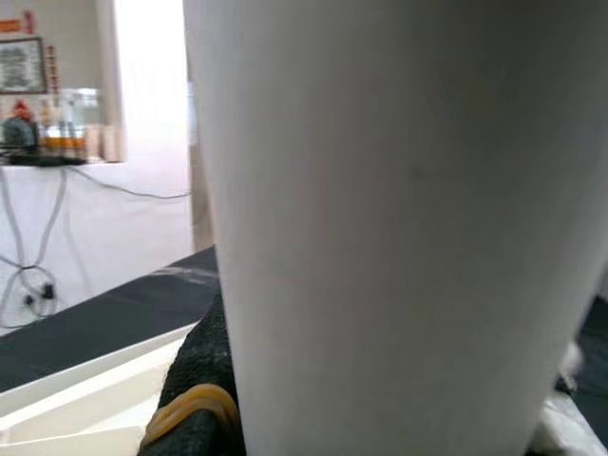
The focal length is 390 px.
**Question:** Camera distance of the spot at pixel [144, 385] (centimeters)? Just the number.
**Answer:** 34.5

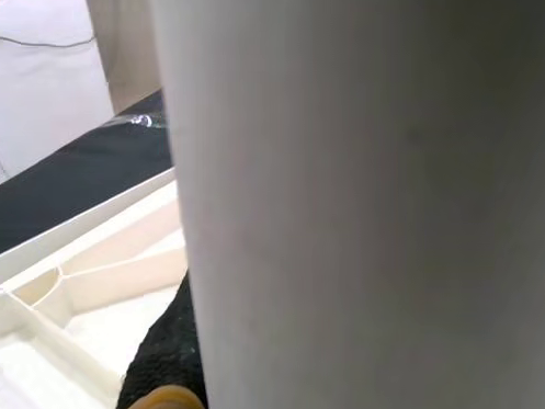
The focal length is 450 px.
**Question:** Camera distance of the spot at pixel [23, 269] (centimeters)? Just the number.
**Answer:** 32.2

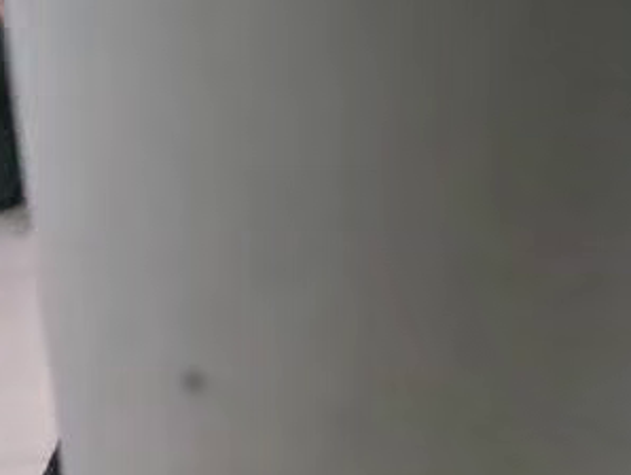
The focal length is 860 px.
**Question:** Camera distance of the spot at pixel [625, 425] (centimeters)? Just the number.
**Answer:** 4.3

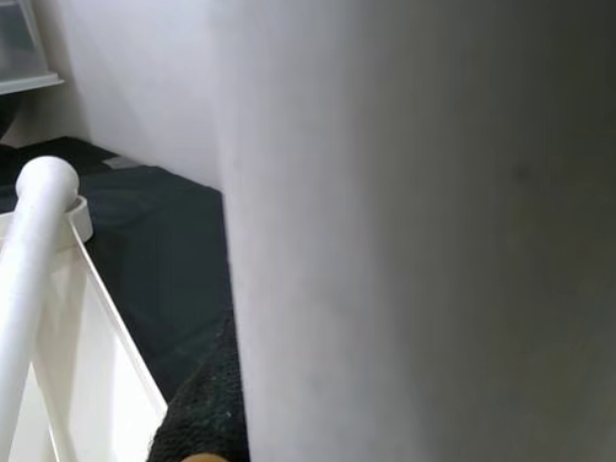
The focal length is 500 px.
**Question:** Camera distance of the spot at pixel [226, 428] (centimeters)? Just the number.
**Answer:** 6.6

